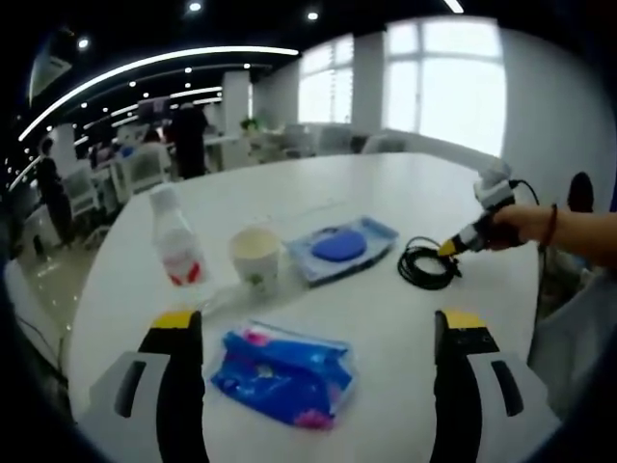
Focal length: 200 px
> Find the distance between the spot at pixel 312,76 and the spot at pixel 163,241. In centimetres, please. Format: JSON
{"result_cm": 443.5}
> how far between the spot at pixel 228,348 and the spot at pixel 364,370
In centimetres, please. Format: JSON
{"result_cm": 14.4}
> what is distance of the spot at pixel 409,272 to the camera
In centimetres, please. Format: JSON
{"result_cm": 31.0}
> the depth at the spot at pixel 228,348, in centimetres? Format: JSON
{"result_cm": 16.2}
> Which has the larger depth value, the spot at pixel 312,76 or the spot at pixel 413,79? Format: JSON
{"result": "spot at pixel 312,76"}
